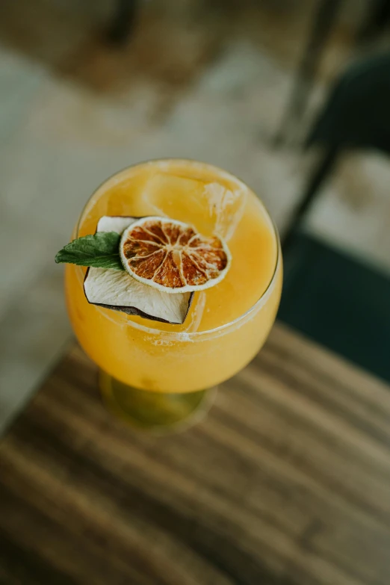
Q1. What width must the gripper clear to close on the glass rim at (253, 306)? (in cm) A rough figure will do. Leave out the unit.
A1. 9

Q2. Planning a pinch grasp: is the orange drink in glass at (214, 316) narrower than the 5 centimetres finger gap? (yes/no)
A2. no

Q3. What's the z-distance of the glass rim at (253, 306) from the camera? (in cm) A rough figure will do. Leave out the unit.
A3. 36

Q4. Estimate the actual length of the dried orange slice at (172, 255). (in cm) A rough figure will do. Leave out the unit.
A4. 5

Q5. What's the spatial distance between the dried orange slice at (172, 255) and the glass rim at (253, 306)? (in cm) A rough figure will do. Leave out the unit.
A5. 4

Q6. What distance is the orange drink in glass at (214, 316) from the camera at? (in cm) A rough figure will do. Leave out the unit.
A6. 36

